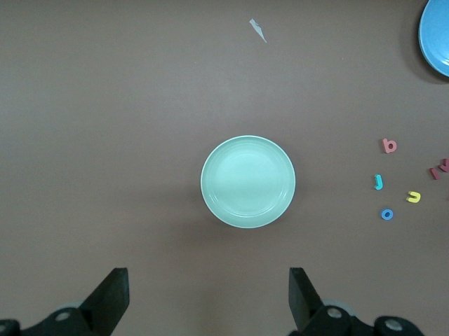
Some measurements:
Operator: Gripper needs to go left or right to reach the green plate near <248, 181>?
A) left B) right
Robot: B)
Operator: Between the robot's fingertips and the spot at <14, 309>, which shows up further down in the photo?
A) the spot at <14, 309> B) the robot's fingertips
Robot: A)
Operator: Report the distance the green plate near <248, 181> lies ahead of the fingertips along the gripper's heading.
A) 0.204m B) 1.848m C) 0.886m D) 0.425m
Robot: D)
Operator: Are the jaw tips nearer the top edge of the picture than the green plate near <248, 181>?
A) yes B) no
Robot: B)
